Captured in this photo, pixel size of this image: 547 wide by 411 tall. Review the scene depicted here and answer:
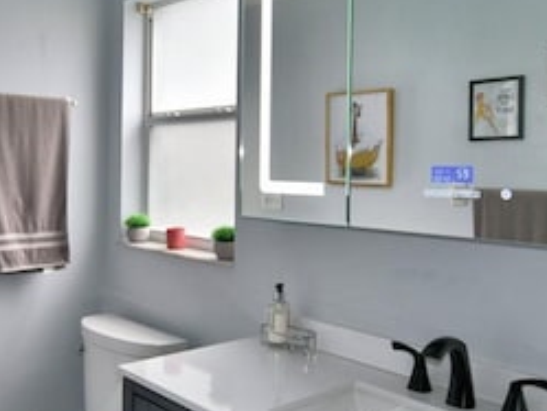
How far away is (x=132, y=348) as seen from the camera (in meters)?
2.12

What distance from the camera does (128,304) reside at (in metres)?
2.51

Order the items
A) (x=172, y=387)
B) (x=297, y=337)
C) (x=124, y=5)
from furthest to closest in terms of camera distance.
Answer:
1. (x=124, y=5)
2. (x=297, y=337)
3. (x=172, y=387)

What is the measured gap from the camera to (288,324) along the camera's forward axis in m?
1.88

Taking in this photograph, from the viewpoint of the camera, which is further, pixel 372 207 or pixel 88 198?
pixel 88 198

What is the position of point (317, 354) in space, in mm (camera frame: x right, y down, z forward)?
(107, 416, 1827)

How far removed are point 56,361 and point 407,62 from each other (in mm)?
1841

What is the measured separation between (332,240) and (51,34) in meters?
1.46

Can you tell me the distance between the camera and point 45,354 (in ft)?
8.12

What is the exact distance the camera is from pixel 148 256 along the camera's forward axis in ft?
8.01

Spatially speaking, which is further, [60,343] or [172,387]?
[60,343]

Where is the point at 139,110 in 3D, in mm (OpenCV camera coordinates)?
(-586, -408, 2614)

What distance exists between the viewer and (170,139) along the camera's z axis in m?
2.55

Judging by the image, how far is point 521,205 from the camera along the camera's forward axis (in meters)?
1.39

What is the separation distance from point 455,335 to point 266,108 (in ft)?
2.60

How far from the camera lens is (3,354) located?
234 centimetres

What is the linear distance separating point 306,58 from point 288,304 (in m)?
0.73

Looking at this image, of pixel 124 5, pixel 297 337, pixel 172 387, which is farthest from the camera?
pixel 124 5

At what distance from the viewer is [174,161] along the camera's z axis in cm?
254

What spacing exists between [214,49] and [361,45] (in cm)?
87

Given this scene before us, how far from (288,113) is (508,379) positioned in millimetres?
851

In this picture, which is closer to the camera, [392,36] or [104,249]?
[392,36]

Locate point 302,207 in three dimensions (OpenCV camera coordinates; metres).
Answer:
(0.07, 0.00, 1.78)
